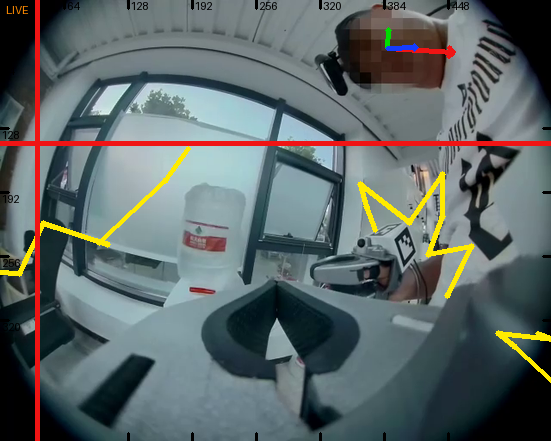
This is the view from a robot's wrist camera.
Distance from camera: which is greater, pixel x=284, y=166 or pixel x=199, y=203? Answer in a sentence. It would be pixel x=284, y=166.
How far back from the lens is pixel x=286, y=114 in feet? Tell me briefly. Roughly 4.1 ft.
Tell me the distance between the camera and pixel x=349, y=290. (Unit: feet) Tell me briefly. Depth: 0.6 ft.
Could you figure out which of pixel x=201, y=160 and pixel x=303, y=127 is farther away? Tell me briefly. Pixel x=303, y=127, I'd say.
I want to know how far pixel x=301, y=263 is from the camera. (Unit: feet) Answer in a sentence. It's roughly 4.8 ft from the lens.
